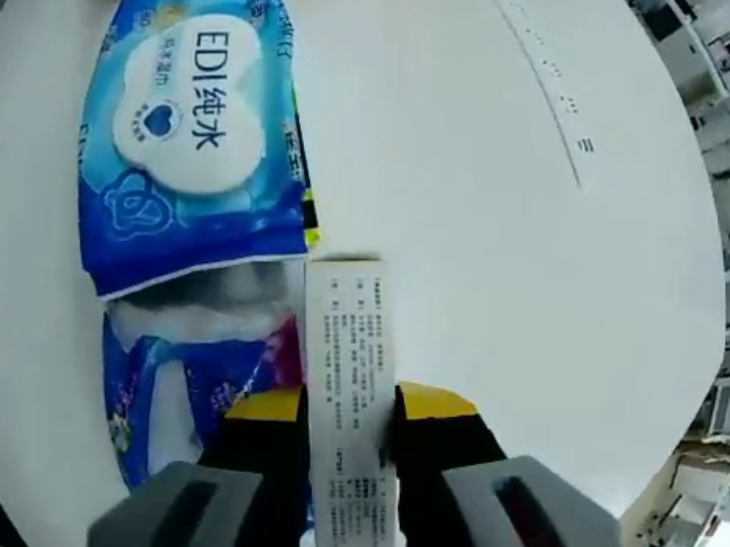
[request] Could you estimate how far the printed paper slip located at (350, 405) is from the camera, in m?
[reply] Somewhere near 0.097 meters.
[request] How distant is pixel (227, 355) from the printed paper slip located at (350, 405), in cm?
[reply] About 5.1 centimeters apart.
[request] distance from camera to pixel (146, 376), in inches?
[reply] The depth is 4.0 inches.
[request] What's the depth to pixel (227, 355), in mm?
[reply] I'd say 114 millimeters.
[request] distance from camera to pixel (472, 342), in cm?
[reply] Looks like 19.5 centimeters.
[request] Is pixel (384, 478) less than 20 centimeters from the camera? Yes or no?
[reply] yes
